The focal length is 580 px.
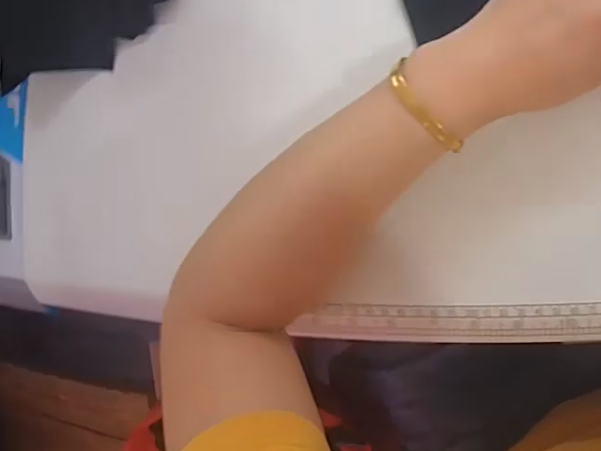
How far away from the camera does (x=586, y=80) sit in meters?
0.23

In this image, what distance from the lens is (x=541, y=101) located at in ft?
0.80

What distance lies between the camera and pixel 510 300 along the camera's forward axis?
30.6cm

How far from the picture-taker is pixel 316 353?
0.72m

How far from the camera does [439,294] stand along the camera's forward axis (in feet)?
1.07

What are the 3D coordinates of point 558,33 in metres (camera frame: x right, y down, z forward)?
(0.115, -0.088, 0.232)

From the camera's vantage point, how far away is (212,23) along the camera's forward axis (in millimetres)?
394

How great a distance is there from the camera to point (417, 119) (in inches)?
10.34

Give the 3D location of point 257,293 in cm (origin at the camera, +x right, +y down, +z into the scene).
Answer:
(-2.3, 3.5, 29.4)

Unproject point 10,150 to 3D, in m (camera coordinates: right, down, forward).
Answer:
(-0.296, -0.063, 0.518)

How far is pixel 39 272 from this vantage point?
0.49 metres

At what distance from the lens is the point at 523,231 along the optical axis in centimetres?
30.1
